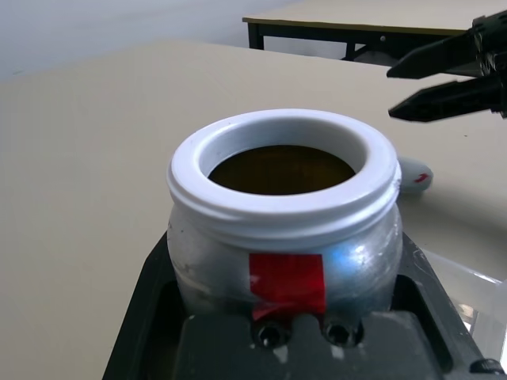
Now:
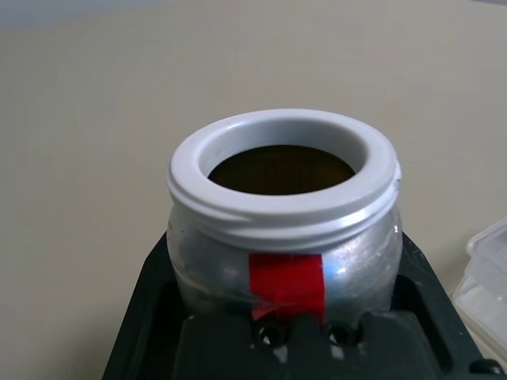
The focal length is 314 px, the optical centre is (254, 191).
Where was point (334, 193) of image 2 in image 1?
on the gripper
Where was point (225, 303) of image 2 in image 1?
on the gripper
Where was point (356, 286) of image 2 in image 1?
on the gripper
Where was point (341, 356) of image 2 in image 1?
on the gripper
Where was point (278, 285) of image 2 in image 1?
moved
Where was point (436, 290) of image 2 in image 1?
on the gripper
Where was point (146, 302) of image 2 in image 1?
on the gripper
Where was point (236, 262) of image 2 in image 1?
moved
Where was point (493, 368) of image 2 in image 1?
on the gripper
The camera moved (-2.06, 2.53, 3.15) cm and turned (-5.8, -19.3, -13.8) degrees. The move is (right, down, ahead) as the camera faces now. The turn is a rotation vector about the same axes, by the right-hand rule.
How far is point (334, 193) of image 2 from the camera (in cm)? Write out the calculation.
Same point in image 1: it moves with the camera, so can't triangulate
Estimated depth: about 6.8 cm
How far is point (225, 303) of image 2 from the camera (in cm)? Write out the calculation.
Same point in image 1: it moves with the camera, so can't triangulate
Estimated depth: about 7.0 cm
